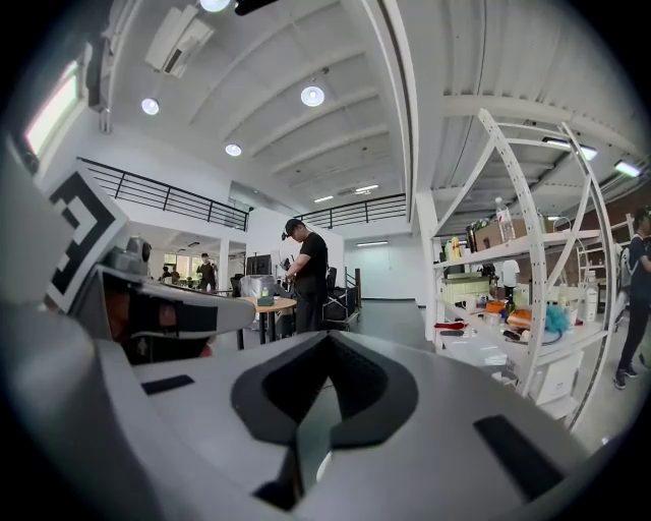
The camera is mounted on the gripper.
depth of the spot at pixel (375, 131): 392 cm.
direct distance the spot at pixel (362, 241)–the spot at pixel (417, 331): 388 cm.
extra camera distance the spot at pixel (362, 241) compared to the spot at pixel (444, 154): 417 cm.
